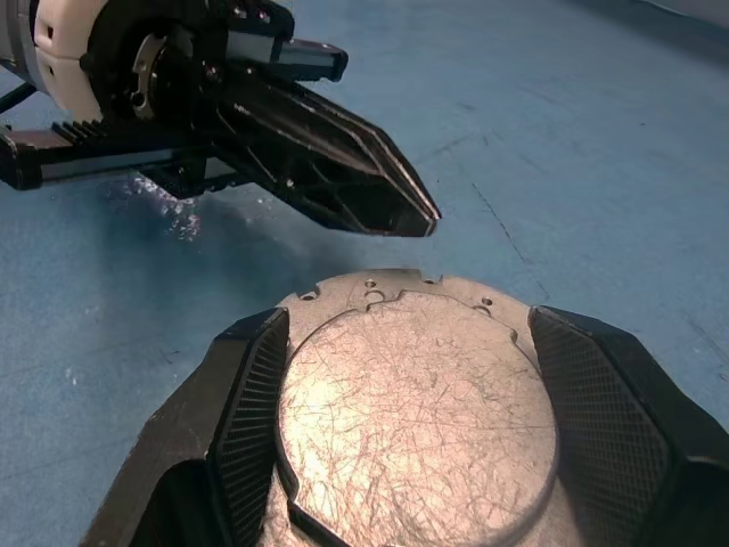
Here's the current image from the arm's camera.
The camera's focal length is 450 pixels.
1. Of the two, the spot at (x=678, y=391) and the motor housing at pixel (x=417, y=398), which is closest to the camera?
The spot at (x=678, y=391).
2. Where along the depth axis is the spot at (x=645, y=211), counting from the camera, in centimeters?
21.5cm.
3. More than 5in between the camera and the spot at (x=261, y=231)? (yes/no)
Yes.
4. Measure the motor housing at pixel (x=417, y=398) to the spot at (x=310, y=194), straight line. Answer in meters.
0.061m.
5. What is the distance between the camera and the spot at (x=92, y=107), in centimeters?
12.8cm.
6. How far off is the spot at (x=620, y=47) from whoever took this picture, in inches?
14.7in.
